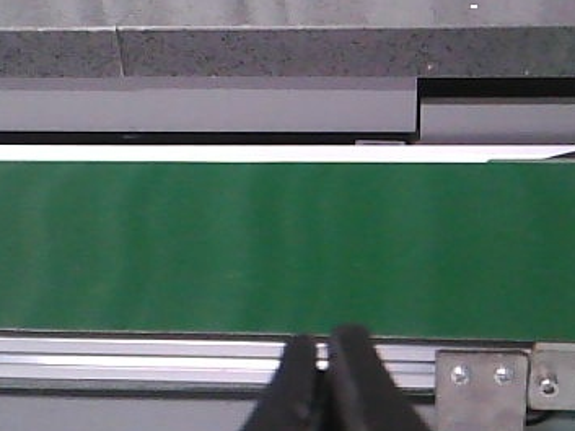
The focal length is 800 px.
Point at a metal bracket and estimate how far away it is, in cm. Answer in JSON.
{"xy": [481, 386], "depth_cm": 29.8}
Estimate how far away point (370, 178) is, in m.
0.415
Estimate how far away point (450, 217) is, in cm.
37.8
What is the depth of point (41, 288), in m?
0.335
